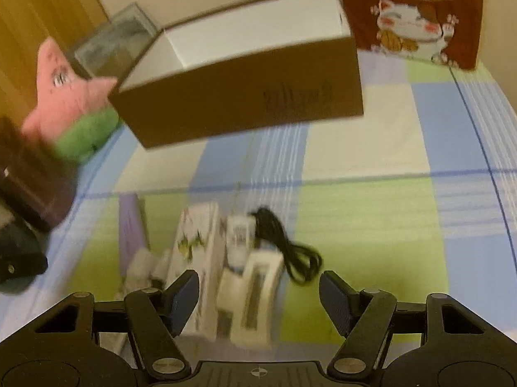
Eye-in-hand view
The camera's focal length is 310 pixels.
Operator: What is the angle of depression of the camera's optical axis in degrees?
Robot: 48
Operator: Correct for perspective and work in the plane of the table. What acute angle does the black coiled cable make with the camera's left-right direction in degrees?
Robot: 56
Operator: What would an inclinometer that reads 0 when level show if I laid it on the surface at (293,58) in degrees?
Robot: 89
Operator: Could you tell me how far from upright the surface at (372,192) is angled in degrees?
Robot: 90
